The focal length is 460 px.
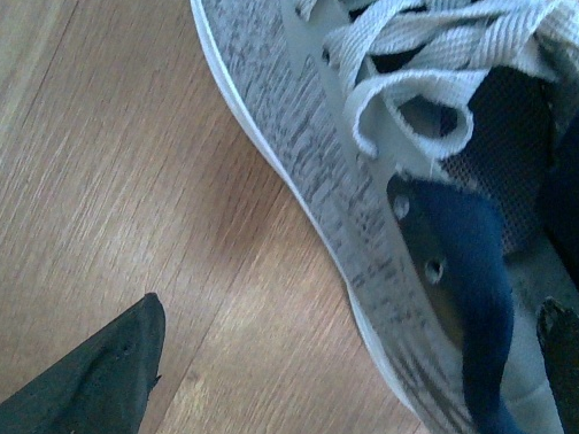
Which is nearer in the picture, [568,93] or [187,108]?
[568,93]

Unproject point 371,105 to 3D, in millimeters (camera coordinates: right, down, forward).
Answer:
(17, -23, 92)

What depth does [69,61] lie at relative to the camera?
0.177 metres

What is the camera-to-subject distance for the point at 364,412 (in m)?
0.201

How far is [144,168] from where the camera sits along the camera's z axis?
7.24 inches

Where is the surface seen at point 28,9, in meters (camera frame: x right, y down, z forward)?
(-0.099, -0.078, 0.174)

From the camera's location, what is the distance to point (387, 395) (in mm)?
199

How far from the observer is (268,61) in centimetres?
12.6

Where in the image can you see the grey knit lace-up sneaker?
[284, 83]

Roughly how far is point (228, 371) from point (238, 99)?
11.5cm

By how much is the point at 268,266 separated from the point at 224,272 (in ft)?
0.060

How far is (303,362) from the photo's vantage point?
0.197 meters

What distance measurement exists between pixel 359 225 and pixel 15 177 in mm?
146

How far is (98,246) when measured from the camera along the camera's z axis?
18.9cm

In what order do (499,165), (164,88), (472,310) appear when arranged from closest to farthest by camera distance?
(472,310)
(499,165)
(164,88)

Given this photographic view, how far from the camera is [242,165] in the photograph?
0.602 ft

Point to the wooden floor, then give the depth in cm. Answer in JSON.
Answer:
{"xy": [43, 105], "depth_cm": 18.0}

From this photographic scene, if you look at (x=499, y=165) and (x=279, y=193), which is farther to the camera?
(x=279, y=193)

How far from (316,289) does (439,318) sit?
10.2 cm
